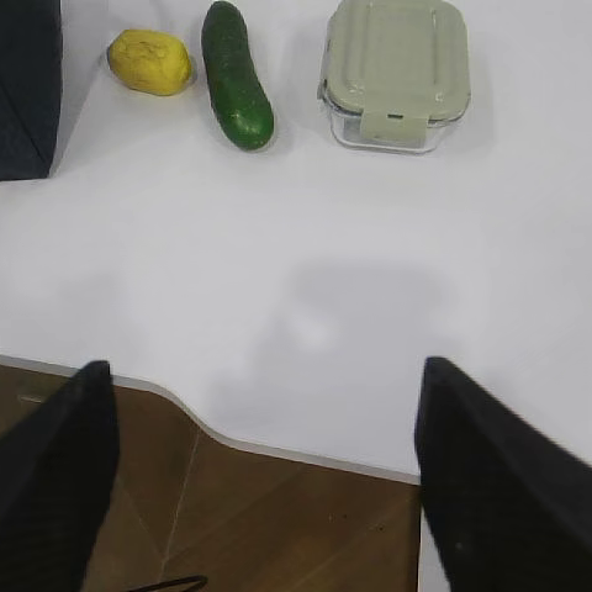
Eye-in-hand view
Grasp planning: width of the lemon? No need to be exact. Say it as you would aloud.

five centimetres

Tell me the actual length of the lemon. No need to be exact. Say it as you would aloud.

seven centimetres

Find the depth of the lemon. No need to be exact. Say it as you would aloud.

forty-eight centimetres

